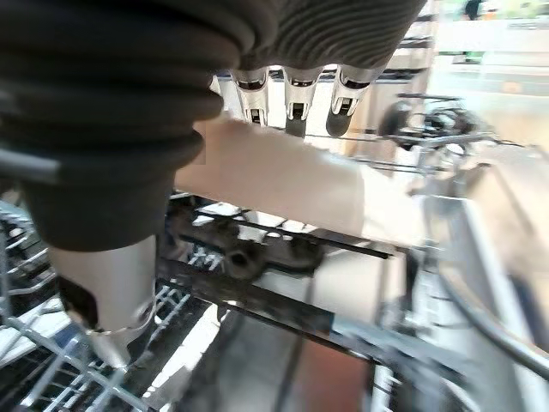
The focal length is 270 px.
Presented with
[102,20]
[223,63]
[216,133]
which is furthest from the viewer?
[216,133]

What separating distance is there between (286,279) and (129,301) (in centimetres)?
8.5

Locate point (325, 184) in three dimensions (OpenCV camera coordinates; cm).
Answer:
(2.7, -1.5, 11.7)

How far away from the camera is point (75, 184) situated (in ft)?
0.16

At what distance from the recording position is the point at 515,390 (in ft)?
0.32

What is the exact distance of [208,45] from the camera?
0.05 metres

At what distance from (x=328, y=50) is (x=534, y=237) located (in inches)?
7.82

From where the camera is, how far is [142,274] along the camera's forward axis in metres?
0.07

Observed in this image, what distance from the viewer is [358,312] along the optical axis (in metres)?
0.13

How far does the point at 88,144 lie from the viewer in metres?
0.05

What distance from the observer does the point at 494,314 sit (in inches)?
5.20

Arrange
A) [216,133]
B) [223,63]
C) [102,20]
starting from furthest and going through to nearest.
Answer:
[216,133], [223,63], [102,20]

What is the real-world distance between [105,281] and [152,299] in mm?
23

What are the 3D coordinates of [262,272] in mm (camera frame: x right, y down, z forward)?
(0, 29, 146)

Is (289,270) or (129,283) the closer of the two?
(129,283)

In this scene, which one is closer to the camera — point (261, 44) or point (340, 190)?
point (261, 44)

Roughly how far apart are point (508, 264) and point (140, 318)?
0.19m

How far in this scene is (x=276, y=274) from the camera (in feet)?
0.48

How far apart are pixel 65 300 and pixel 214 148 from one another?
2.95 inches

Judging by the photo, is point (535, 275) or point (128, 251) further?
point (535, 275)

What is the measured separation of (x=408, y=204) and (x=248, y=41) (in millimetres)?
109

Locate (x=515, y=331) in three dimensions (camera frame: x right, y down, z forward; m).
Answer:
(0.114, 0.051, 0.121)

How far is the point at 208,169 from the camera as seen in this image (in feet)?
0.38
